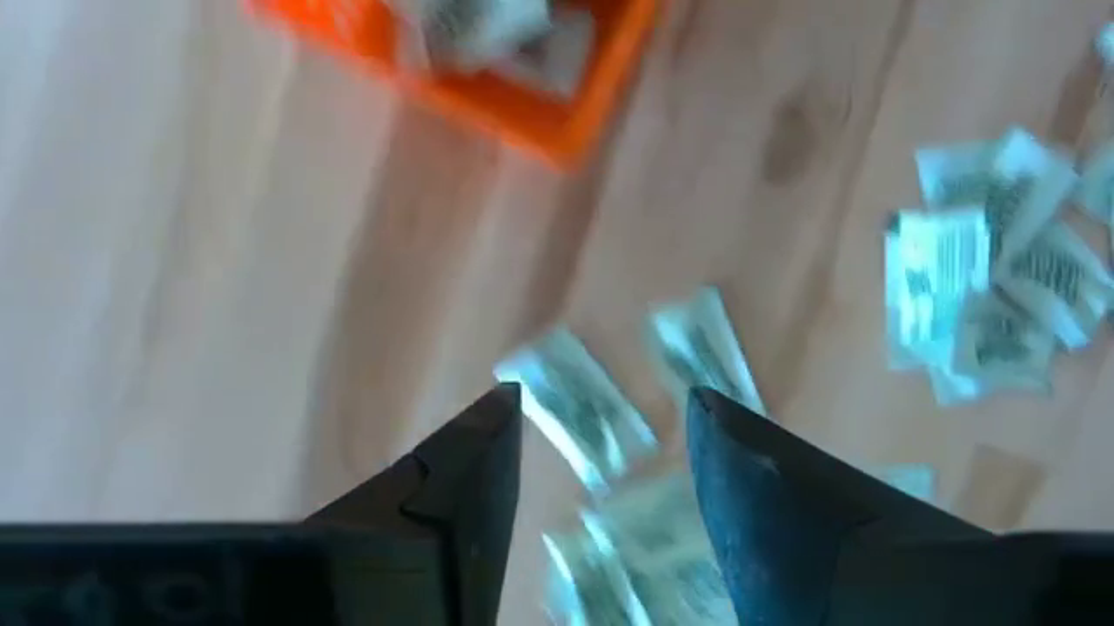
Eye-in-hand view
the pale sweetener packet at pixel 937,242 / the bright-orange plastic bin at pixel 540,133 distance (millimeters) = 165
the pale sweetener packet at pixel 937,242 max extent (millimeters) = 61
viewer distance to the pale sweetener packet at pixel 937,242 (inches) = 8.7
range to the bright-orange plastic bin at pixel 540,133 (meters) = 0.169
